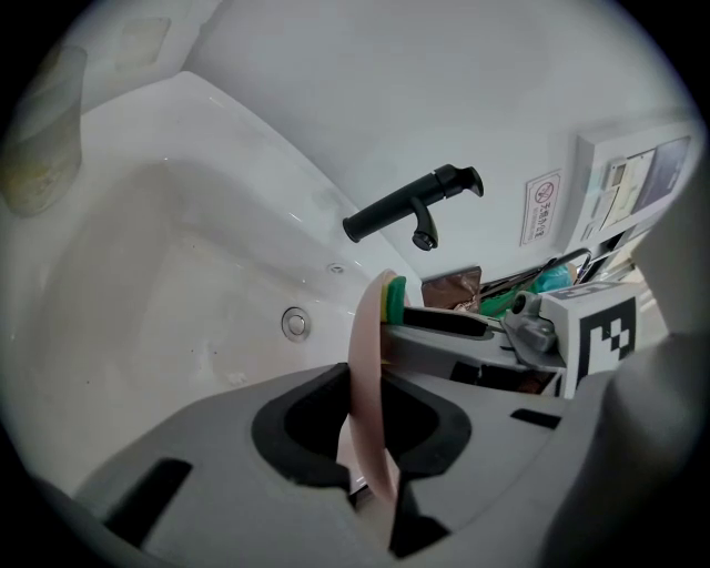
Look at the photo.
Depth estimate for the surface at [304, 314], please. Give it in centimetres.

29.9

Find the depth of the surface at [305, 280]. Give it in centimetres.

28.3

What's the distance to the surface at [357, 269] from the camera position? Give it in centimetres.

27.5

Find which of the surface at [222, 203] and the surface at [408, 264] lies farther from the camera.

surface at [408, 264]

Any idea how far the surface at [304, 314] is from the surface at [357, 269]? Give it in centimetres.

13.0

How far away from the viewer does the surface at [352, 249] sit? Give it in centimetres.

26.9

